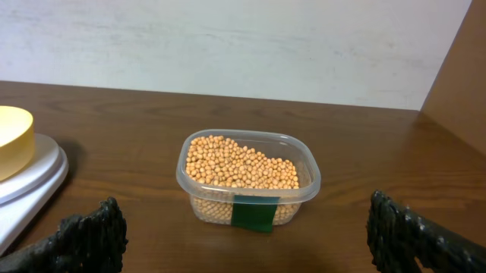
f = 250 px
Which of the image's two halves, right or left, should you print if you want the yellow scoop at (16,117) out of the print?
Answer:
Right.
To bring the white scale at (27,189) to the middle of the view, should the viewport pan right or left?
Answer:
Left.
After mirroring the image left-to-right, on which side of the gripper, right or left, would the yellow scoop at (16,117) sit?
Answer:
Right.
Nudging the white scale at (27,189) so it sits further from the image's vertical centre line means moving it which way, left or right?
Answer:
Left.
